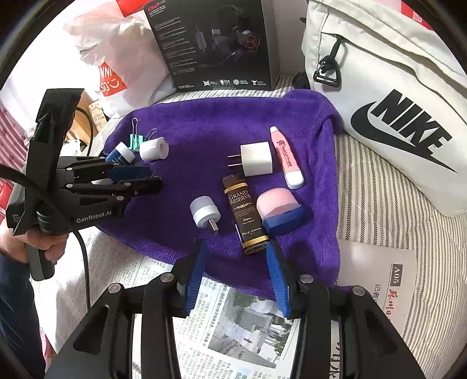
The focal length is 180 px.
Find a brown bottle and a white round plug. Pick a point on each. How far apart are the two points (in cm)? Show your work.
Brown bottle: pixel (245, 213), depth: about 15.4 cm
White round plug: pixel (204, 213), depth: about 14.8 cm
Difference in the image plane: about 3.4 cm
Depth difference = 15.4 - 14.8 = 0.6 cm
Distance = sqrt(difference in the image plane^2 + depth difference^2) = sqrt(3.4^2 + 0.6^2) = 3.5 cm
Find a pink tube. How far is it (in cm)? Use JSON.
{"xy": [285, 157], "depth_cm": 17.4}
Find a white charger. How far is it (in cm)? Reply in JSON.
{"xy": [257, 159], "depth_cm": 16.3}
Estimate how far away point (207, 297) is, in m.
0.138
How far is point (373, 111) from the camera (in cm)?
13.3
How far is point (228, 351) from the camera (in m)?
0.109
